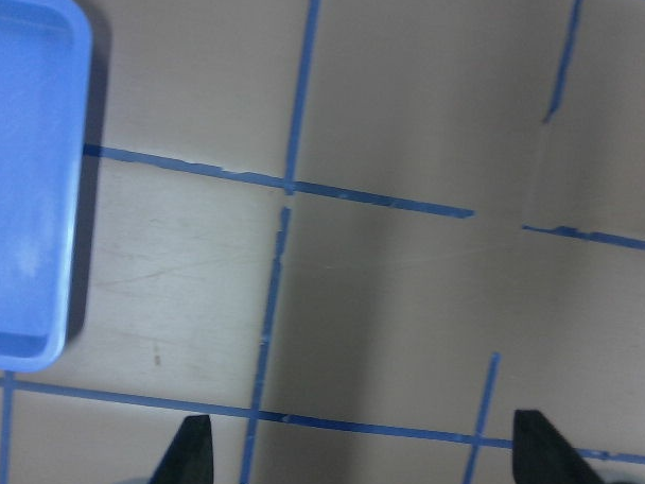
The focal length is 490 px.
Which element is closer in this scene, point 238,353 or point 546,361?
point 238,353

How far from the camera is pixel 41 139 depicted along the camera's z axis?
0.441 meters

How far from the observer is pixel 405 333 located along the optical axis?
504 mm

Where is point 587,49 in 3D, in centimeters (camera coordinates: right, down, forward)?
(25.3, -18.4, 47.2)

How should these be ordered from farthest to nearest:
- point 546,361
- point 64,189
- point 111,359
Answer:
point 546,361
point 111,359
point 64,189

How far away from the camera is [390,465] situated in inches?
20.79

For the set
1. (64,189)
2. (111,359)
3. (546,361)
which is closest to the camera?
(64,189)

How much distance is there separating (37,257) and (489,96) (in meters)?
0.452

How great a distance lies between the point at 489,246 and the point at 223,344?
0.284 metres

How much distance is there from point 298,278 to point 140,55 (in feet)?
0.815

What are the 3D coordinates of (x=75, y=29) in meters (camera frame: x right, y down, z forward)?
(-0.201, -0.174, 0.402)

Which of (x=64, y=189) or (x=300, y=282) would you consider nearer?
(x=64, y=189)

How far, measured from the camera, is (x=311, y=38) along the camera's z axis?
448mm

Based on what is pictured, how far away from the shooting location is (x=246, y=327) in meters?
0.488

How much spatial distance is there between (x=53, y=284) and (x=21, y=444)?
171 millimetres

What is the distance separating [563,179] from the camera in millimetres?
491

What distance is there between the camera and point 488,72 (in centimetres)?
46.7

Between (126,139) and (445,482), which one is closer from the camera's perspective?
(126,139)

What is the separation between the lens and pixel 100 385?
485 millimetres

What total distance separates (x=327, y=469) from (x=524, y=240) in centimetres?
31.6

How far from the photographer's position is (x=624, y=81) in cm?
48.0

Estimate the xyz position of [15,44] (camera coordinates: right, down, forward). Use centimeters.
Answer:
(-26.7, -17.2, 42.6)

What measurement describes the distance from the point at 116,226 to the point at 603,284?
49.3 cm
